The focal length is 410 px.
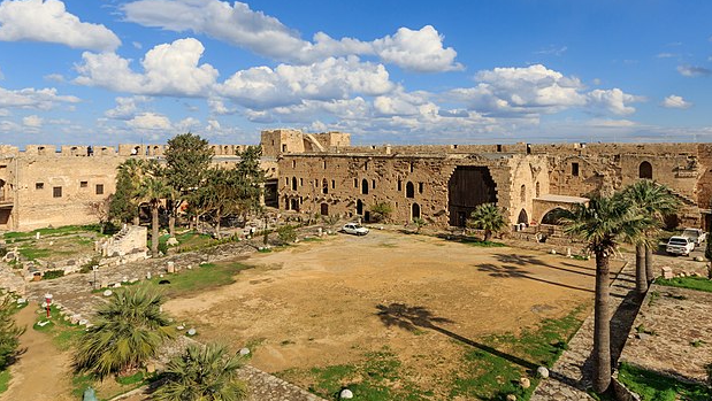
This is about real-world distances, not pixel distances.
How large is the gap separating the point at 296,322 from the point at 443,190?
22.4 metres

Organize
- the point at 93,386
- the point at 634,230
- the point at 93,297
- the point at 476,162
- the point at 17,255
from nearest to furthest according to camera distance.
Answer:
1. the point at 634,230
2. the point at 93,386
3. the point at 93,297
4. the point at 17,255
5. the point at 476,162

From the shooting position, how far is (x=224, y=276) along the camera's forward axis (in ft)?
78.1

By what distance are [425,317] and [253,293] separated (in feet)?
28.5

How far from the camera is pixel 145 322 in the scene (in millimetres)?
13710

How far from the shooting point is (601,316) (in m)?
11.6

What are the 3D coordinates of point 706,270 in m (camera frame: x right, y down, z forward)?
(18.91, 3.77, 21.92)

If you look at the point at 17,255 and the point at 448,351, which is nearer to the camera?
the point at 448,351

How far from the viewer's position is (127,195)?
35539mm

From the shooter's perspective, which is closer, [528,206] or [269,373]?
[269,373]

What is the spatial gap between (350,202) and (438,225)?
1034cm

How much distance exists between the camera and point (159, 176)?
33.7m

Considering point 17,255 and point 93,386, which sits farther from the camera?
point 17,255

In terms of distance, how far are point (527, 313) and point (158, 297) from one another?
569 inches

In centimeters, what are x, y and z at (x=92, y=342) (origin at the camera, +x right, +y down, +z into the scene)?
(-818, 443, 1314)

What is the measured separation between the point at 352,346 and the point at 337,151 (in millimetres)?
38958

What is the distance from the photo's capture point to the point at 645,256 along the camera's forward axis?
18.8 meters

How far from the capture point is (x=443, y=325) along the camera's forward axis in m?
16.6

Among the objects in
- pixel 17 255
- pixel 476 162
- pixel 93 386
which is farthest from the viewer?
pixel 476 162

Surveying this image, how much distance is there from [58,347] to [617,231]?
62.0 feet

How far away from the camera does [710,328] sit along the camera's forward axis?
14648 millimetres

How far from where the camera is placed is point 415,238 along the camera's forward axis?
110 feet

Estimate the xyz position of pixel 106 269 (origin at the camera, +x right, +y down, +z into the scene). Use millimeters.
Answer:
(-14762, 4076, 24885)
